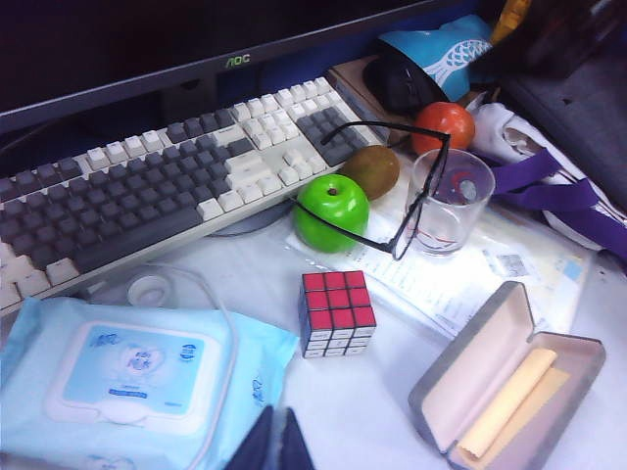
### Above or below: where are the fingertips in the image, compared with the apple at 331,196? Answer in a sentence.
In the image, the fingertips are below the apple at 331,196.

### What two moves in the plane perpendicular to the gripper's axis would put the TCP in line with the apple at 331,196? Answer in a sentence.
It's 1.5 cm to the right and 10.0 cm down.

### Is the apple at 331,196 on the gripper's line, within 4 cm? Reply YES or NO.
NO

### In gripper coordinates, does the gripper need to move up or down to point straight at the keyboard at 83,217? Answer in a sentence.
It's down.

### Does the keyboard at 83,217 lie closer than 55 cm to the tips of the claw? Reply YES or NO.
YES

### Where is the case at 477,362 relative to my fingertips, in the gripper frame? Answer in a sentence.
In the tool frame, the offset from the fingertips to the case at 477,362 is 15.0 cm to the right, 22.1 cm down and 23.9 cm forward.

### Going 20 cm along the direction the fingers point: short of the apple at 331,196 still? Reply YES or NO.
YES

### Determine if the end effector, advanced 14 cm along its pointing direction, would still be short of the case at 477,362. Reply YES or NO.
YES

